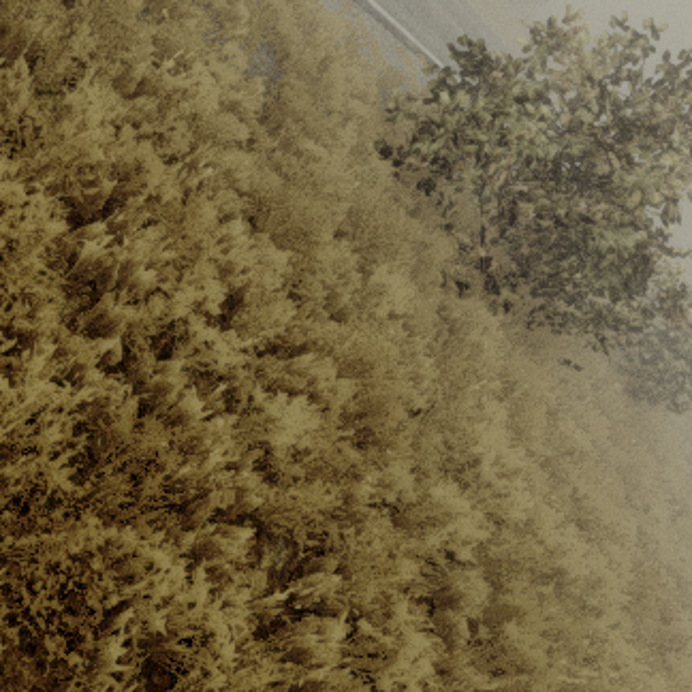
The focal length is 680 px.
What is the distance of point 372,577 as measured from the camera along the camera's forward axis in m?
4.65

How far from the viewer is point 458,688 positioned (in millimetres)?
4943

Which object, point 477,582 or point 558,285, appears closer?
point 477,582

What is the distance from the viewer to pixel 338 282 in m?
6.32

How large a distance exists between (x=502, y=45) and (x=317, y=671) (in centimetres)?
2550

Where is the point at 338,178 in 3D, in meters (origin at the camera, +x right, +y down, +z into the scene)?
(-0.08, -1.58, 6.32)

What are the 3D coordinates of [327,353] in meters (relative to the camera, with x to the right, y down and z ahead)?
(-0.18, 0.03, 5.64)

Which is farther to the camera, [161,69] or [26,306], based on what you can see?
[161,69]

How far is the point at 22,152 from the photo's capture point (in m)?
3.52

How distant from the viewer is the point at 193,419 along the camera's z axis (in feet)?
13.1

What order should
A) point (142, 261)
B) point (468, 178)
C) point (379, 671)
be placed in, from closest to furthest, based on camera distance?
point (142, 261)
point (379, 671)
point (468, 178)

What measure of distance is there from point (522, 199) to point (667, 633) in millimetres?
5711

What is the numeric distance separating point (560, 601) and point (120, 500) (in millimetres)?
5817

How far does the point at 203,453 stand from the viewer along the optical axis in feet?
13.1

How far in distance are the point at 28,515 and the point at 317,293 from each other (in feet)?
11.7

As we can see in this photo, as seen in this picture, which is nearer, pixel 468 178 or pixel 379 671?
pixel 379 671

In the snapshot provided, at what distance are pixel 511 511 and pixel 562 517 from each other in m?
2.21

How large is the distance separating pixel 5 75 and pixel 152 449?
8.45 ft

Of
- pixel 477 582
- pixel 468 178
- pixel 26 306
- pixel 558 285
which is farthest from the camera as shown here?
pixel 558 285

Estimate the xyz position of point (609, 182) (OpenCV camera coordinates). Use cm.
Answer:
(300, -196, 842)

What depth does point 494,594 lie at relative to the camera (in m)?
6.82

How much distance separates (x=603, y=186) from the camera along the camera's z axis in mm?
8542

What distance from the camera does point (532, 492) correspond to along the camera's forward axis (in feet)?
25.8
